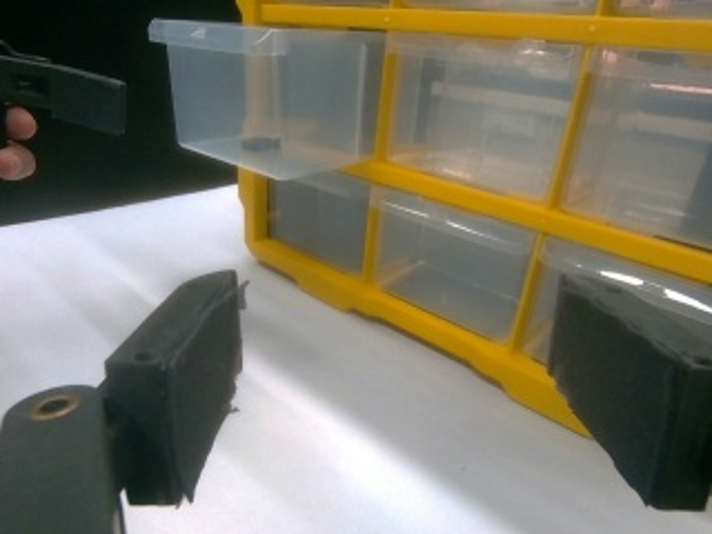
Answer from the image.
Question: which is deeper the spot at pixel <644, 87> or the spot at pixel <673, 443>
[a] the spot at pixel <673, 443>
[b] the spot at pixel <644, 87>
Answer: b

Question: which is deeper the spot at pixel <681, 417> or the spot at pixel <644, 45>
[a] the spot at pixel <681, 417>
[b] the spot at pixel <644, 45>
Answer: b

Question: which is deeper the spot at pixel <506, 85> or the spot at pixel <648, 483>
[a] the spot at pixel <506, 85>
[b] the spot at pixel <648, 483>
Answer: a

Question: If I'm looking through this camera, how far away is the spot at pixel <38, 65>?
[a] 40.6 cm
[b] 22.3 cm
Answer: b

